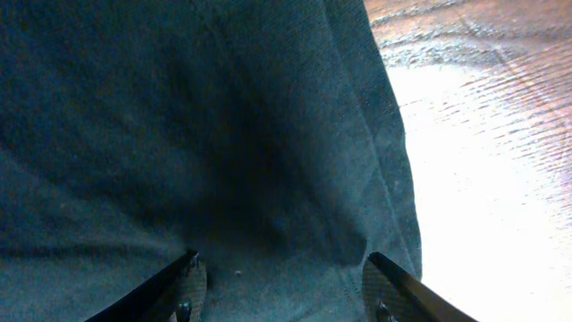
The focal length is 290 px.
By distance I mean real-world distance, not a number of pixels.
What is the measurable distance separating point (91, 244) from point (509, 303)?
168 mm

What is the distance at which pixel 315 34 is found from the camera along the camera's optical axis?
6.6 centimetres

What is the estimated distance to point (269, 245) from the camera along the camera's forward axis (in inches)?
3.58

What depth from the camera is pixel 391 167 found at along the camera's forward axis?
8.6 cm

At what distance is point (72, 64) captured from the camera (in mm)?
64

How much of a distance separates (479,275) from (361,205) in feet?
0.233

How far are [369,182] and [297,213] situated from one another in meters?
0.023

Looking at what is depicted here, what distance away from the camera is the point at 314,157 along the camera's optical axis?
7.9 centimetres

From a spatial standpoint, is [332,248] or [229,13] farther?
[332,248]

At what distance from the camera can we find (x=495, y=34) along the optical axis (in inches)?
2.88

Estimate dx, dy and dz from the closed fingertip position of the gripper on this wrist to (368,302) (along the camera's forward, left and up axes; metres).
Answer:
(-0.004, -0.027, -0.010)

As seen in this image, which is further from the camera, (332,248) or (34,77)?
(332,248)

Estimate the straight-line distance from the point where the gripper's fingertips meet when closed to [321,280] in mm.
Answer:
15

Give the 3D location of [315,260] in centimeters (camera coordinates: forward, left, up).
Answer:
(9.5, -1.0, -3.3)

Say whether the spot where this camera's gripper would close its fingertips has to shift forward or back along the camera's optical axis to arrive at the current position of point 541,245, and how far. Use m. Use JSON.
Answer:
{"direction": "forward", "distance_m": 0.019}

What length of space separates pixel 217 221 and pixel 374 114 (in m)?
0.054

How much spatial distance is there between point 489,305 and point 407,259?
59 millimetres

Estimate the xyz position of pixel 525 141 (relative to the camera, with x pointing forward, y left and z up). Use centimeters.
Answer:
(9.0, -7.6, 0.6)

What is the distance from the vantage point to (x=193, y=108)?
7.1 centimetres

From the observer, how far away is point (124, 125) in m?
0.071

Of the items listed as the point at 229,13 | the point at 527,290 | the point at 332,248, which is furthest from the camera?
the point at 527,290

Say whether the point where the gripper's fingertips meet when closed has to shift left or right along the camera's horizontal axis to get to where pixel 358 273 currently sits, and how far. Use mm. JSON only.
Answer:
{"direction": "right", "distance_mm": 27}

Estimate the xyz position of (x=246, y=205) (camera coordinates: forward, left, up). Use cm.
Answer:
(8.4, 1.1, -1.3)

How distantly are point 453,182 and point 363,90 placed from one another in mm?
47

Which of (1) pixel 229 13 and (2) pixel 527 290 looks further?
(2) pixel 527 290

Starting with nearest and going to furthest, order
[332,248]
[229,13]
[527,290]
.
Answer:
1. [229,13]
2. [332,248]
3. [527,290]

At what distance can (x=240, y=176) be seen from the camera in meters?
0.080
